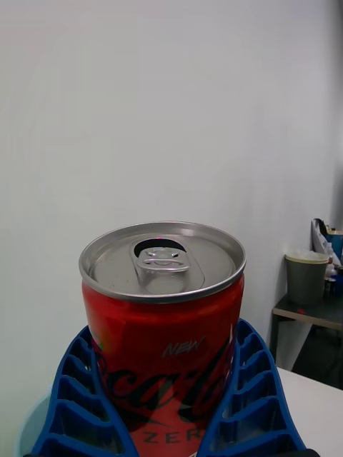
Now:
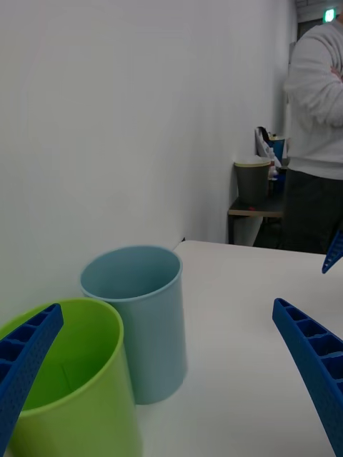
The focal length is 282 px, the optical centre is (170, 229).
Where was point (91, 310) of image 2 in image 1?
out of view
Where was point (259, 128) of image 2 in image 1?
[316, 220]
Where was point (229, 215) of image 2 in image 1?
[274, 314]
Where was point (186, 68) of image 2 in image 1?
[239, 154]
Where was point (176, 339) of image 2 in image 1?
out of view
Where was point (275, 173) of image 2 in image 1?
[333, 272]
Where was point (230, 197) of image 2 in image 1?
[276, 293]
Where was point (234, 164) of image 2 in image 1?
[285, 257]
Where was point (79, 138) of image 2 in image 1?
[92, 216]
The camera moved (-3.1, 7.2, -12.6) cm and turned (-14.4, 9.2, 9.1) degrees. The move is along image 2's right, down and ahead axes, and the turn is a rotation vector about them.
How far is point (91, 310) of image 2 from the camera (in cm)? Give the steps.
Match in image 1: out of view, so can't triangulate
Depth ≈ 38.3 cm
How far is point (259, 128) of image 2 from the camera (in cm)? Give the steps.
Match in image 1: (316, 220)
Lens distortion: small
Corrected for the turn = (316, 220) rotated by (14.4, -9.2, -9.1) degrees = (259, 131)
Parallax in y = 131 - 128 = 3 px, too small to triangulate
Depth ≈ 226.5 cm
